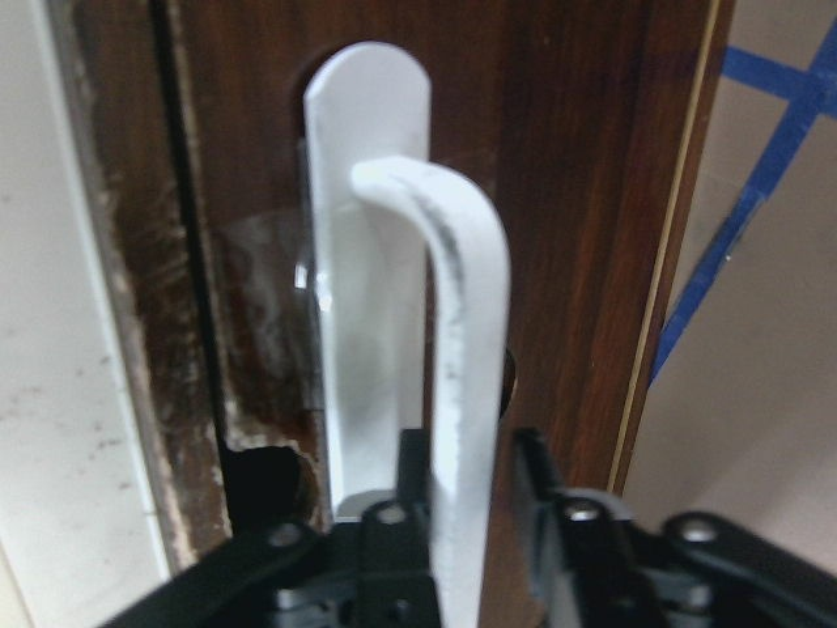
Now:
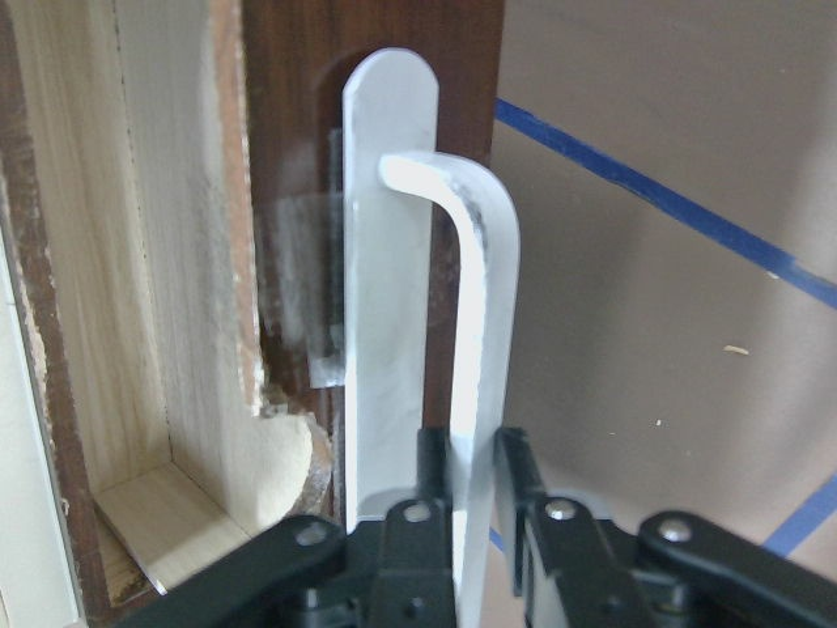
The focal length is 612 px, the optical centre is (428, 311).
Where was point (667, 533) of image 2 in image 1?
on the gripper
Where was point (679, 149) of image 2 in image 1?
out of view
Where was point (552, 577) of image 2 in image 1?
on the gripper
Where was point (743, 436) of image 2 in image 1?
out of view
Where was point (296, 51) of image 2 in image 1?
moved
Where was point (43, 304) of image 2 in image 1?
[203, 514]
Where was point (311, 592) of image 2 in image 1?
on the gripper
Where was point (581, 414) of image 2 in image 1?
out of view
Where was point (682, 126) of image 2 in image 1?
out of view
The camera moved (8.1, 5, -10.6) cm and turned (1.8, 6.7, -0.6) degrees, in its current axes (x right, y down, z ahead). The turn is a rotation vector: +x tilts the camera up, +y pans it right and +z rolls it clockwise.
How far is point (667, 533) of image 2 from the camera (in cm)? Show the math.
Match in image 1: it moves with the camera, so can't triangulate
Depth ≈ 10.3 cm
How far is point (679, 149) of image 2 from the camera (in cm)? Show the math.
Match in image 1: out of view, so can't triangulate
Depth ≈ 25.3 cm
